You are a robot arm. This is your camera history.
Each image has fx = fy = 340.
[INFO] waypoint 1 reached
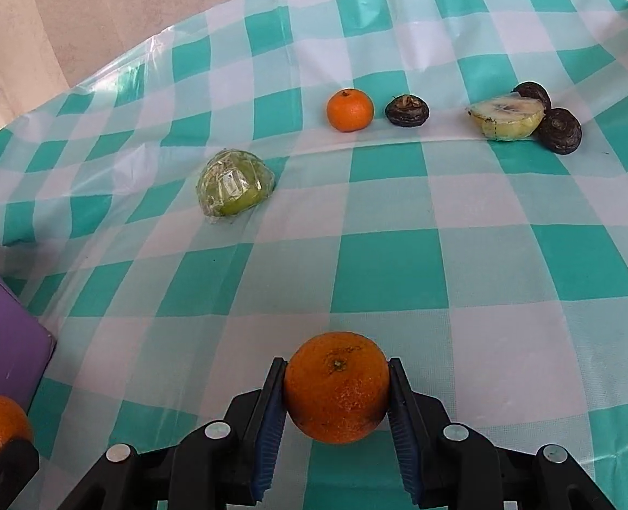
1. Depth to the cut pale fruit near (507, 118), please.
21.1 cm
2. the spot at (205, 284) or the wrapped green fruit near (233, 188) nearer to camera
the spot at (205, 284)
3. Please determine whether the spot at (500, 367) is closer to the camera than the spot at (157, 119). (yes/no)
yes
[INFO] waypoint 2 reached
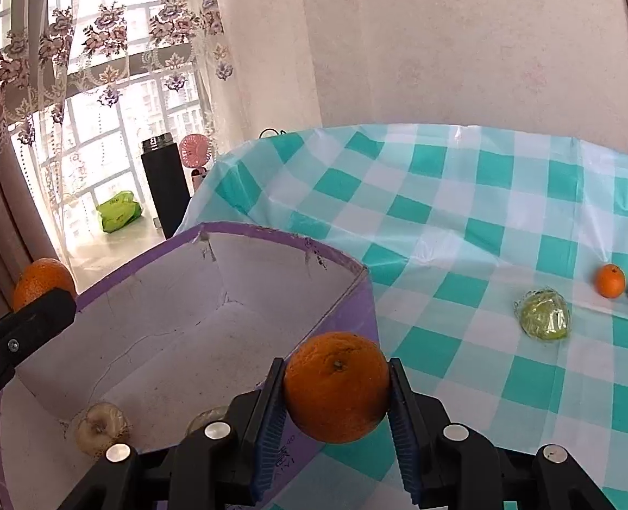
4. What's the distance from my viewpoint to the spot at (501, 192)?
43.6 cm
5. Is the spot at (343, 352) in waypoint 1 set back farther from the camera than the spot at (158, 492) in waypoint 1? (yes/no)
yes
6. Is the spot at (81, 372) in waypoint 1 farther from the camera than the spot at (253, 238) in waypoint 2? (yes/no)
no
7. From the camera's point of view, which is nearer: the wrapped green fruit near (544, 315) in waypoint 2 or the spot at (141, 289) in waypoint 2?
the wrapped green fruit near (544, 315) in waypoint 2
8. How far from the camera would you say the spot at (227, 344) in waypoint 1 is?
16.4 cm
